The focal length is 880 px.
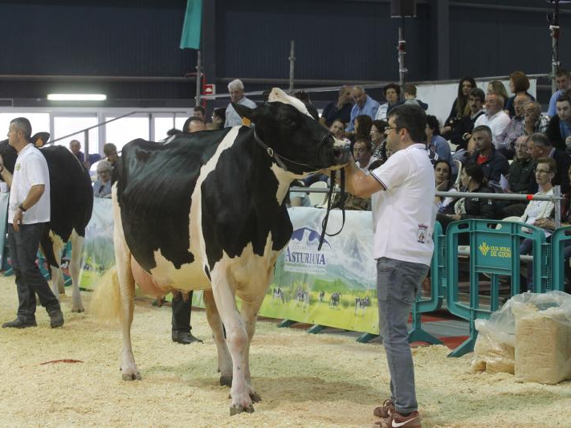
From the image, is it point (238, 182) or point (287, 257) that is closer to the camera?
point (238, 182)

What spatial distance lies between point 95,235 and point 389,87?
5.20 metres

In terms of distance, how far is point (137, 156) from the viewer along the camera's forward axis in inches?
298

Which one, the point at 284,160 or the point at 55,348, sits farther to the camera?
the point at 55,348

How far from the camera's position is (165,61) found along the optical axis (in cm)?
2608

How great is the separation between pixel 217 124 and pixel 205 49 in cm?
1322

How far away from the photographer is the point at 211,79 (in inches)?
1022

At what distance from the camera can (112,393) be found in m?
6.71

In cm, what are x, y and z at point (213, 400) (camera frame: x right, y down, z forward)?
(-53, 136, 648)

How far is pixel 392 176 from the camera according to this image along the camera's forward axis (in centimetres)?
540

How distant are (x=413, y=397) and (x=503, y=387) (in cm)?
159

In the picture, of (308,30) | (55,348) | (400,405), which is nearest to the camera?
(400,405)

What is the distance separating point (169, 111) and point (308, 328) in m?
17.1

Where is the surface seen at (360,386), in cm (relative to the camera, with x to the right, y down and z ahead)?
(59, 135, 690)

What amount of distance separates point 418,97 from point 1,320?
25.5ft

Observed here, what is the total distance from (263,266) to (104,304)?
209 cm

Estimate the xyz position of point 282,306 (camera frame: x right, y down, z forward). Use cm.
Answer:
(-4, 102, 977)

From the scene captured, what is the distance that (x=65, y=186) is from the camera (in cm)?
1179

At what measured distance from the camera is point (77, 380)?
7.16 meters

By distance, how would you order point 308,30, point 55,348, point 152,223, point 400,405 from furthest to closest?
point 308,30 → point 55,348 → point 152,223 → point 400,405

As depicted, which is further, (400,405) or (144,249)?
(144,249)

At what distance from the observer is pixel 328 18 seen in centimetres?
2718

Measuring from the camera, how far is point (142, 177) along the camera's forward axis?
7232 millimetres
